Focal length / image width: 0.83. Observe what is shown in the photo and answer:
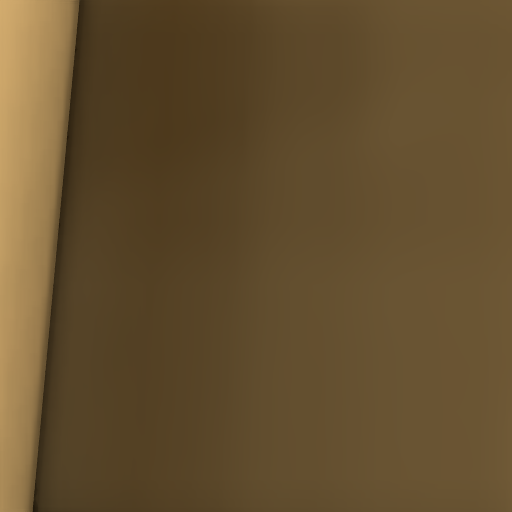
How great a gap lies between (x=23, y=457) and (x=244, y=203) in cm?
27.0

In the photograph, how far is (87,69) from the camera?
12.03 inches

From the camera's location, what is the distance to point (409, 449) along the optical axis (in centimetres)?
10.7

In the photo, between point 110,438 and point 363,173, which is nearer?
point 363,173

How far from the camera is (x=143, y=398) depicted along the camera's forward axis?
206 mm

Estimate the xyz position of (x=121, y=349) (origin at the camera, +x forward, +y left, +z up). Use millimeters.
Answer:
(228, 71, -50)

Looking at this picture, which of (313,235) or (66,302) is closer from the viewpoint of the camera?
(313,235)

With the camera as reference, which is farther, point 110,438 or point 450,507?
point 110,438

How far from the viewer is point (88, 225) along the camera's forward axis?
0.278m

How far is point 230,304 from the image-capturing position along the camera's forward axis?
0.164m

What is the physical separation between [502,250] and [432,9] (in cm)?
6.6

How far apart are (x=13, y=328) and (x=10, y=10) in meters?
0.223

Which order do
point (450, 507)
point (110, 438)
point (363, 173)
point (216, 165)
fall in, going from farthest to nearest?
1. point (110, 438)
2. point (216, 165)
3. point (363, 173)
4. point (450, 507)

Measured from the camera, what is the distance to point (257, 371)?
0.490 ft

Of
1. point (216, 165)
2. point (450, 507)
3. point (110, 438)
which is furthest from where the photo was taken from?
point (110, 438)

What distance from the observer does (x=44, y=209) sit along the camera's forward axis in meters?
0.315

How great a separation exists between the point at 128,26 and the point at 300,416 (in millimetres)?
244

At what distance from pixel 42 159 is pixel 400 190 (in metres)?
0.284

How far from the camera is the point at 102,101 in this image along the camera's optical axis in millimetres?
279

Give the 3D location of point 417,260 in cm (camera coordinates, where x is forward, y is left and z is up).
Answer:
(11.0, -4.1, -0.1)

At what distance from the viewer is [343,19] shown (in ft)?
0.442

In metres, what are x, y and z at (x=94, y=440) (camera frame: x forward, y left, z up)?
(0.242, 0.091, -0.104)

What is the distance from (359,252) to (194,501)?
0.121m
